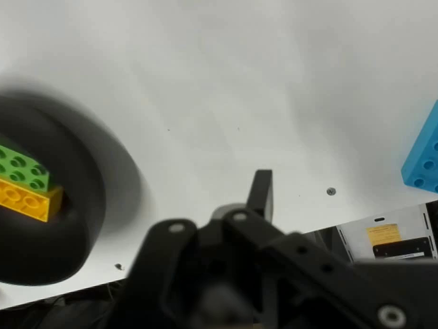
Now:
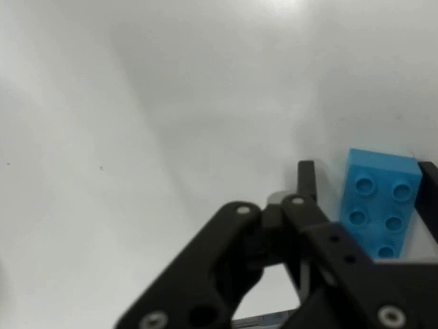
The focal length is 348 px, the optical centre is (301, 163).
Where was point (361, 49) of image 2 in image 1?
[428, 40]
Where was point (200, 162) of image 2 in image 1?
[308, 122]
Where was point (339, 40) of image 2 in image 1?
[413, 35]
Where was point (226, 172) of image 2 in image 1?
[326, 127]
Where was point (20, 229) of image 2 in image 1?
[170, 176]
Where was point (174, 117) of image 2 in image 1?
[291, 92]
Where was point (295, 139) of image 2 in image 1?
[377, 103]
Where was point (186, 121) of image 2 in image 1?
[300, 94]
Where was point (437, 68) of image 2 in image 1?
out of view
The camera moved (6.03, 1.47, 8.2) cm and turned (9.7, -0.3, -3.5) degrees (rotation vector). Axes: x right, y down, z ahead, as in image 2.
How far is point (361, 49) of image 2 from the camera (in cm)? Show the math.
Same point in image 1: (428, 40)
Lens distortion: small
With the camera's turn undone = (428, 40) rotated by (-9.7, 0.3, 3.5) degrees = (430, 110)
Shift in x = 430 − 361 = 69 px
Pixels from centre = 430 − 301 = 129 px
Depth = (focal length × move right − pixels from centre × move ahead) / shift = (348 × 6.03 − 129 × 8.2) / 69 = (2098.44 − 1057.8) / 69 = 1040.64 / 69 = 15.1 cm
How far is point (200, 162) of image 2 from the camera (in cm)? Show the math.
Same point in image 1: (308, 122)
Lens distortion: small
With the camera's turn undone = (308, 122) rotated by (-9.7, 0.3, 3.5) degrees = (310, 182)
Shift in x = 310 − 200 = 110 px
Pixels from centre = 310 − 301 = 9 px
Depth = (focal length × move right − pixels from centre × move ahead) / shift = (348 × 6.03 − 9 × 8.2) / 110 = (2098.44 − 73.8) / 110 = 2024.64 / 110 = 18.4 cm
